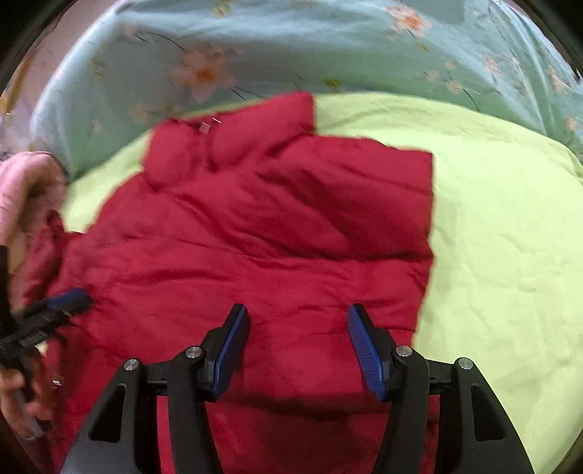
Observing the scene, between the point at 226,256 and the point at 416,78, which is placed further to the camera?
the point at 416,78

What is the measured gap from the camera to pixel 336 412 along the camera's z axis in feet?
0.298

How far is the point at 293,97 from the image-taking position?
0.740 feet

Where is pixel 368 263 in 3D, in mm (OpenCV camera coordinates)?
(45, 8, 132)

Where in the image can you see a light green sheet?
[503, 233]

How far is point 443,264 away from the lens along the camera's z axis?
0.153m

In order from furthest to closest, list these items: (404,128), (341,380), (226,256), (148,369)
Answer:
(404,128), (226,256), (341,380), (148,369)

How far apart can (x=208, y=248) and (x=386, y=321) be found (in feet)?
0.404

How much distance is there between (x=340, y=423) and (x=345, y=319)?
0.059 meters

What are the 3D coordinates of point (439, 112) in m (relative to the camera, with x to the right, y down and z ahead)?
(0.210, -0.200, 0.232)

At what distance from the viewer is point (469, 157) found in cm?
20.1

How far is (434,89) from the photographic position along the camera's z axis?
228mm

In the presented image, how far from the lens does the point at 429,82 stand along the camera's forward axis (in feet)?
0.727

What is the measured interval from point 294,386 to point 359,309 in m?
0.050

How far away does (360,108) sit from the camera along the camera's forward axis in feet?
0.846

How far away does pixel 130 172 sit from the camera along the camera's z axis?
12.82 inches

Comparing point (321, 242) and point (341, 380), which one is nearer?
point (341, 380)

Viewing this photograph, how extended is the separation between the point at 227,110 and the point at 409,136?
273 mm
